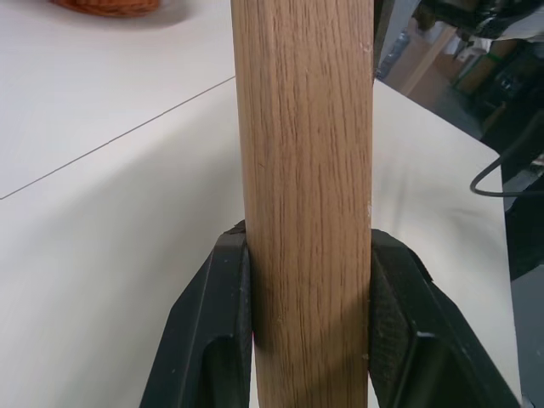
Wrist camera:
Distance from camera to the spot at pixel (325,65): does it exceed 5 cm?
yes
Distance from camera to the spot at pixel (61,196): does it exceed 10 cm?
yes
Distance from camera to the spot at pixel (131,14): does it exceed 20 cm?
yes
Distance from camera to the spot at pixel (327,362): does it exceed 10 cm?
no
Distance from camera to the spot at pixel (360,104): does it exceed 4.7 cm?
yes
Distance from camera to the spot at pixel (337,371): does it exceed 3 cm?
yes
